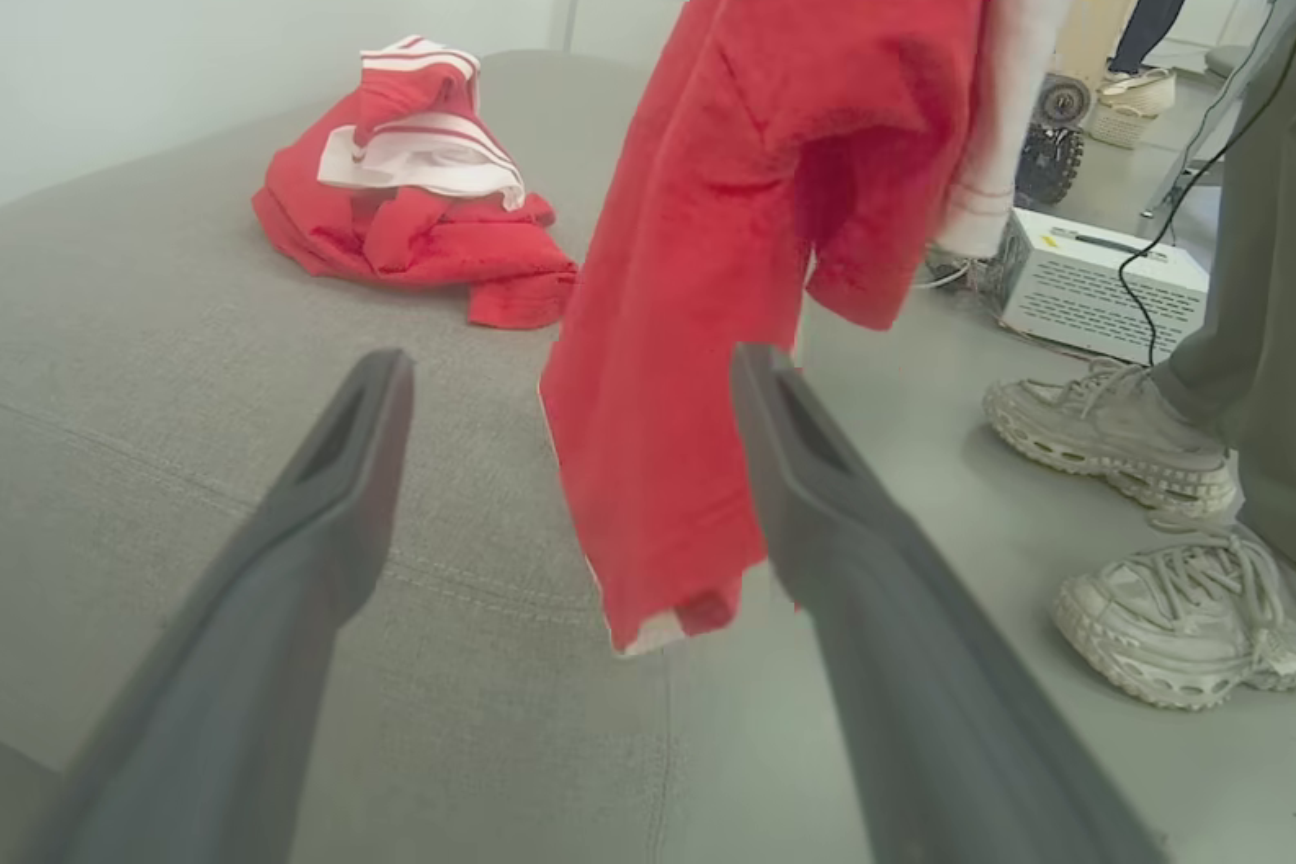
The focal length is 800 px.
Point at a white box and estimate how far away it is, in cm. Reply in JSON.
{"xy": [1100, 283], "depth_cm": 123.9}
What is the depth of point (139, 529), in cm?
33.9
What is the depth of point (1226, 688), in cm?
69.3
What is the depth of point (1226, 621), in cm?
68.9
